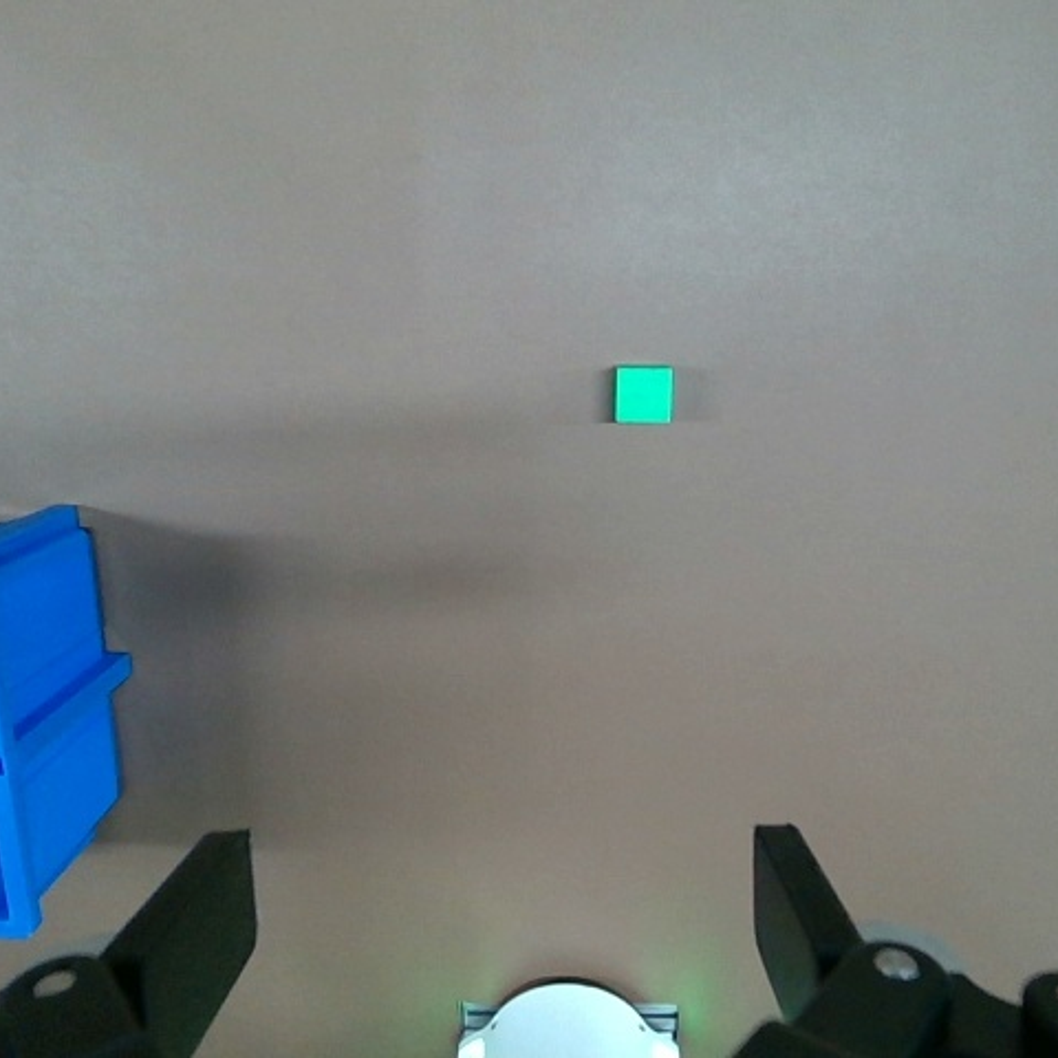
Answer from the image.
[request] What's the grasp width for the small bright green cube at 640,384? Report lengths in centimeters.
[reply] 3.8 centimeters
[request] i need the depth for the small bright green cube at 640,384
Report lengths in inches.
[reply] 22.2 inches
